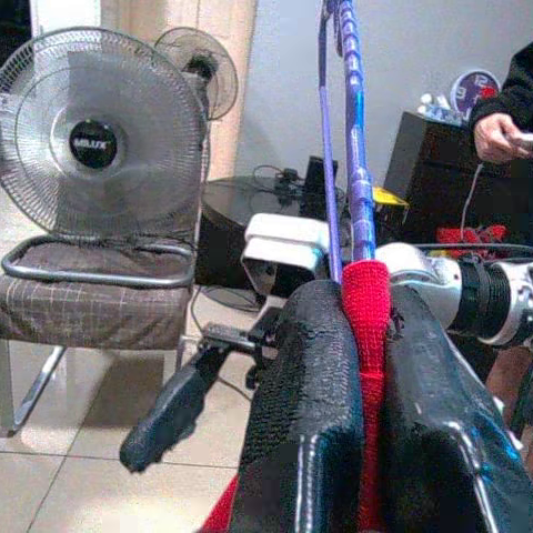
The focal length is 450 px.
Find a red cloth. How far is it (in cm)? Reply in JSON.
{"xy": [365, 278], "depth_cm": 7.7}
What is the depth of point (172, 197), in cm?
106.2
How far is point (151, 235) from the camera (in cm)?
116.7
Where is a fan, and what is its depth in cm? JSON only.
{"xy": [97, 132], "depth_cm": 93.1}
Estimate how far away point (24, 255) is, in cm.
106.8
